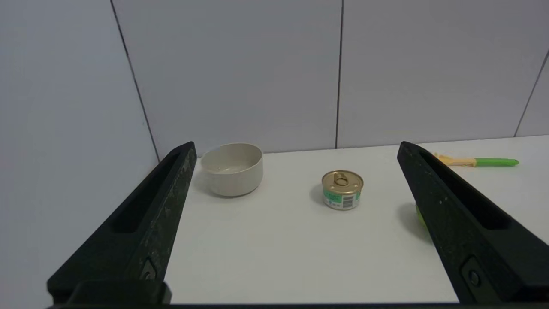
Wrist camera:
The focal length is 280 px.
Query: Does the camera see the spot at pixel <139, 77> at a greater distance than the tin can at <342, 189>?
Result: Yes
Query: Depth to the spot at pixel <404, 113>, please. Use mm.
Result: 587 millimeters
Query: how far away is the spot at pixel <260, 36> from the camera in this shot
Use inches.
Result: 20 inches
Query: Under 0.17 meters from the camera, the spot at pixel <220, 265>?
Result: No
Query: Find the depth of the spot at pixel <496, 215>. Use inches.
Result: 3 inches
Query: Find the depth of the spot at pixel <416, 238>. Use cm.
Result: 38 centimeters
